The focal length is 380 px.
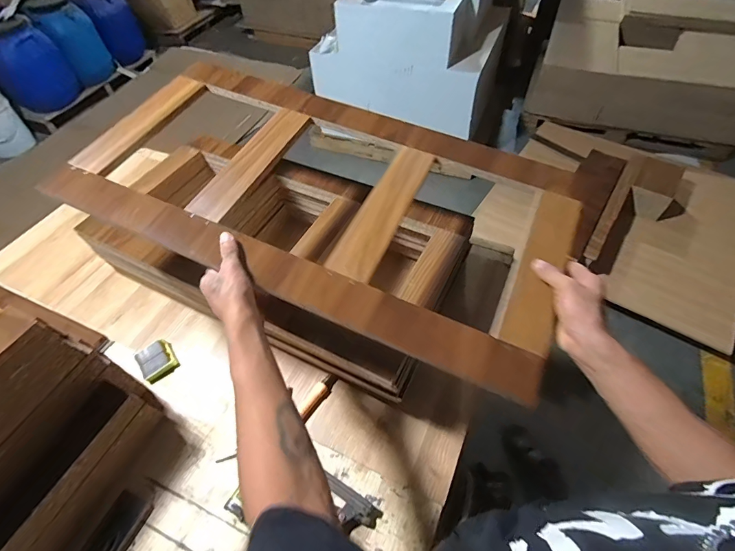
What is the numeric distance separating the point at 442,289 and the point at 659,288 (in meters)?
1.56

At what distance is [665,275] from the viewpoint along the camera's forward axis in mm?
1790

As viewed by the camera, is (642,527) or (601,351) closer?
(642,527)

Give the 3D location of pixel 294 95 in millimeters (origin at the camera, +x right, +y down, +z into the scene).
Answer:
(-134, -330, 704)

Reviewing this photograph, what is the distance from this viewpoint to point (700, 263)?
184.9 centimetres

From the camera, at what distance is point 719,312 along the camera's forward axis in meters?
1.68

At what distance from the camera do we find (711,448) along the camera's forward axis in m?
0.38

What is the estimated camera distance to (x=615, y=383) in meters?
0.42

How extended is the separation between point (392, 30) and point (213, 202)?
1.89 metres

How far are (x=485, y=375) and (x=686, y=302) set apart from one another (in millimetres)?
1793

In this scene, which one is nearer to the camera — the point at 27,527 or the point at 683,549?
the point at 683,549

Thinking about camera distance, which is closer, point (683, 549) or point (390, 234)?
point (683, 549)

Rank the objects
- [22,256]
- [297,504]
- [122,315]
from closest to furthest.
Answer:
[297,504] < [122,315] < [22,256]

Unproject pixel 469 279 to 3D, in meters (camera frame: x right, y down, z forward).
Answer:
(0.238, 0.010, 0.893)

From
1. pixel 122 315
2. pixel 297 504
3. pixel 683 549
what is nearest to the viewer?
pixel 683 549

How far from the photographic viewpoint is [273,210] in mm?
949

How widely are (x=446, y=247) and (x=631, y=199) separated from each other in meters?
1.74

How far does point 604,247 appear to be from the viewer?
69.92 inches

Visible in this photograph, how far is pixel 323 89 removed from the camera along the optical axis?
2293 mm

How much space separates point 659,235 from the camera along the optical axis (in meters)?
1.91

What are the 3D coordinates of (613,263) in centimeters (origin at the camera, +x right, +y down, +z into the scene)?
(113.3, -5.5, 176.7)

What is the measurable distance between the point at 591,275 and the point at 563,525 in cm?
31.3

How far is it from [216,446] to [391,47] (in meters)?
2.10
